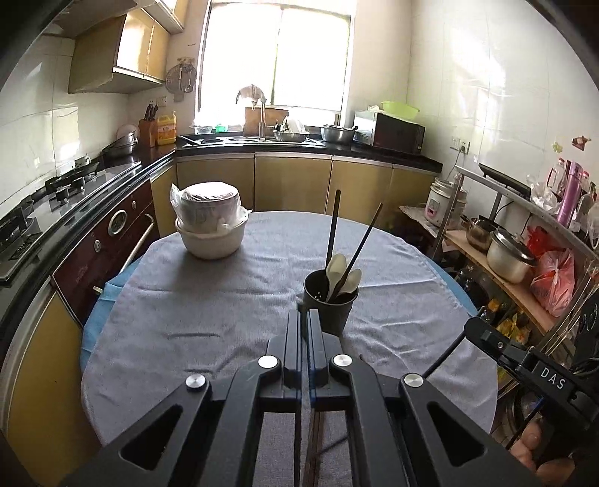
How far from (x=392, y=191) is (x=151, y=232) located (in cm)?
135.2

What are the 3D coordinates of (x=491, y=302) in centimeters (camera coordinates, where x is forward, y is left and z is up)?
(66.1, -76.3, -17.8)

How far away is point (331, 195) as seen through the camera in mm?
1304

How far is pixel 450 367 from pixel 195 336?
454mm

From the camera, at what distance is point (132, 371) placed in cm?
25.9

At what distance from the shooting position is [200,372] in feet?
0.952

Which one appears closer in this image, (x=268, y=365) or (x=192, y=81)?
(x=268, y=365)

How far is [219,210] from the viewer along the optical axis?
45.9cm

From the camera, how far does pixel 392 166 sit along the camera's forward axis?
1.272 metres

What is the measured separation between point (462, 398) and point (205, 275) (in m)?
0.562

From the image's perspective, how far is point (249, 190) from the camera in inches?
46.74

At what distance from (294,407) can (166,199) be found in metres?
1.086

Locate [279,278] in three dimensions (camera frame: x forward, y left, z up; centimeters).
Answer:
(49.2, 4.3, -4.5)

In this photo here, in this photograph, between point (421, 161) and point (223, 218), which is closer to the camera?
point (223, 218)

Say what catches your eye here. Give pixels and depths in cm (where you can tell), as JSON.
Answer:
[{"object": "black utensil holder", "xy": [330, 308], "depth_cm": 30.7}, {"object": "thin brownish chopstick", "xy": [310, 442], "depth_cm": 22.3}, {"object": "stove counter", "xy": [75, 202]}, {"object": "round table", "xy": [224, 336], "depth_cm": 35.2}]

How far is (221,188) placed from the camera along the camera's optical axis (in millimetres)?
497

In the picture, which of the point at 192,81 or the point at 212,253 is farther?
the point at 192,81

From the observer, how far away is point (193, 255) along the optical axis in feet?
1.706
